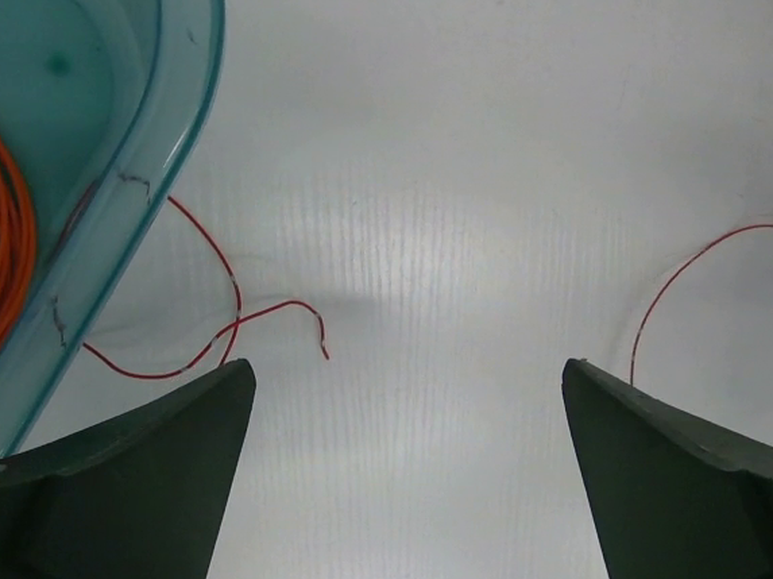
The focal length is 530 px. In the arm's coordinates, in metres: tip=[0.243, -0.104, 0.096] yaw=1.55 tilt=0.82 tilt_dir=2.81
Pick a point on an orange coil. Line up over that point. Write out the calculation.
Orange coil: at (6, 211)
Where the gripper would land: (327, 332)
Offset right in the picture ≈ -0.116 m
Offset up in the picture ≈ 0.051 m
Picture right, in the arm's axes = (cos(yaw), sin(yaw)) = (cos(1.55), sin(1.55)) = (0.021, 1.000)
Picture up, in the arm's axes = (-sin(yaw), cos(yaw)) = (-1.000, 0.021)
Move = offset right * picture right + offset up * picture up = -0.116 * (0.021, 1.000) + 0.051 * (-1.000, 0.021) = (-0.053, -0.115) m
Goal = tip + move = (0.243, -0.104) + (-0.053, -0.115) = (0.190, -0.219) m
Distance to move = sqrt((-0.053)^2 + (-0.115)^2) = 0.127 m
Already lined up (within 0.02 m)? 0.127 >= 0.02, so no
